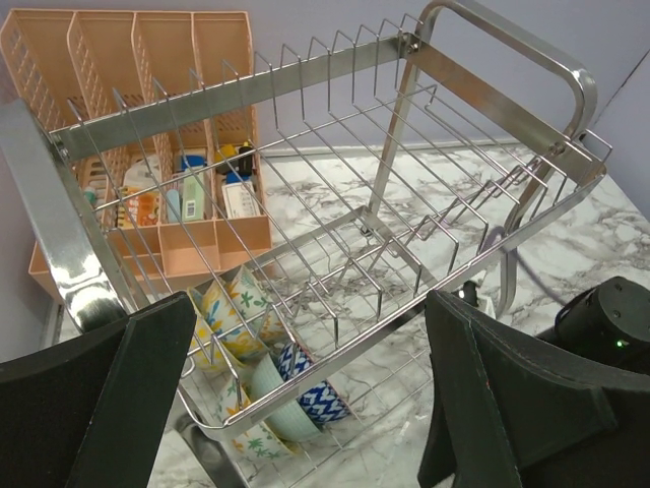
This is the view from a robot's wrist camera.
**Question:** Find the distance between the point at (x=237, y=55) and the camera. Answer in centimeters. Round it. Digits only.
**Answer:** 66

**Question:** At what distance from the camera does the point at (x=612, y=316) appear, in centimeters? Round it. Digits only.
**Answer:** 31

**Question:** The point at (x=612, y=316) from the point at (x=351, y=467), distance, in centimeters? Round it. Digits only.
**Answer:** 36

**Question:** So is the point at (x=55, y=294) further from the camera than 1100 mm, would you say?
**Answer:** No.

